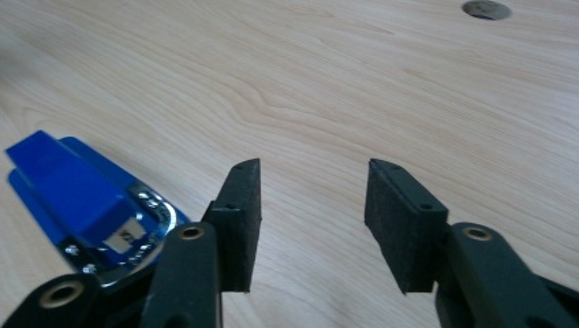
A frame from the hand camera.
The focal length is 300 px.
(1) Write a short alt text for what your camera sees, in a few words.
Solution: Black gripper jaws near a blue and metal object
(2) Which one is closer to the lens, the spot at pixel <75, 198> or the surface at <280, 135>, in this image?
Solution: the spot at pixel <75, 198>
(3) Camera distance of the surface at <428, 196>?
Solution: 7.7 centimeters
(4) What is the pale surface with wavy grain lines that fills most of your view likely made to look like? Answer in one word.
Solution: Wood
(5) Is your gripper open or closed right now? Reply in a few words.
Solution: Open, with nothing between the jaws
